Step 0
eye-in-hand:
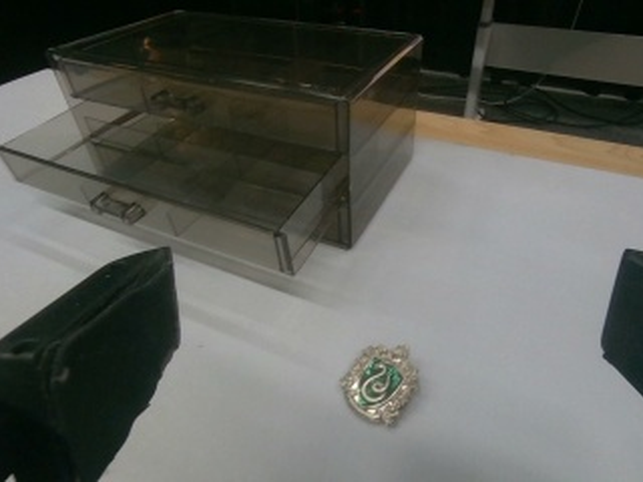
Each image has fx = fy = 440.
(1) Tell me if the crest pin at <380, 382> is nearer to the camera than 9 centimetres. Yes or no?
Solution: No
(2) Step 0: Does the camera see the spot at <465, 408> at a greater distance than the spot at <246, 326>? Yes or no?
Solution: No
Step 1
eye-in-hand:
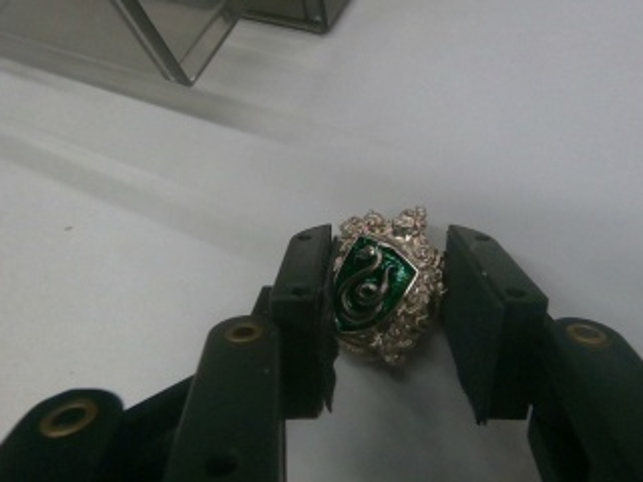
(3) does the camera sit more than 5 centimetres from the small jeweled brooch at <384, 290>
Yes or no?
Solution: Yes
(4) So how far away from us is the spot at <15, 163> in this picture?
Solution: 16.1 centimetres
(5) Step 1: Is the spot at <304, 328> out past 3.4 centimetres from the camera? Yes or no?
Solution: Yes
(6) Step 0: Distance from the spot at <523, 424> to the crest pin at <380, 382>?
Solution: 6.8 centimetres
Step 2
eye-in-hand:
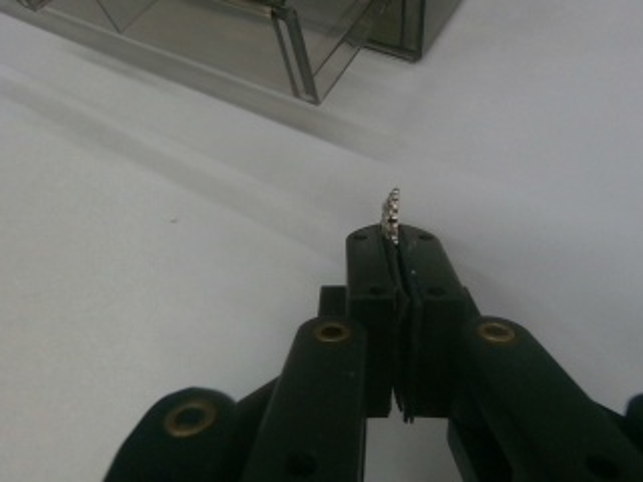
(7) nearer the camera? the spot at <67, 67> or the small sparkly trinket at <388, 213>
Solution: The small sparkly trinket at <388, 213>
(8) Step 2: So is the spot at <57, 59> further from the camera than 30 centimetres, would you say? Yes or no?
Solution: No
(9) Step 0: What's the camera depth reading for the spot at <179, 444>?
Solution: 20.2 centimetres
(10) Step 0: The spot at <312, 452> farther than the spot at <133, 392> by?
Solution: 12.1 centimetres
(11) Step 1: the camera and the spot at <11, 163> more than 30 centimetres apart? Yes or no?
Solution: No
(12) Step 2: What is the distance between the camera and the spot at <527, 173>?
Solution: 14.3 centimetres
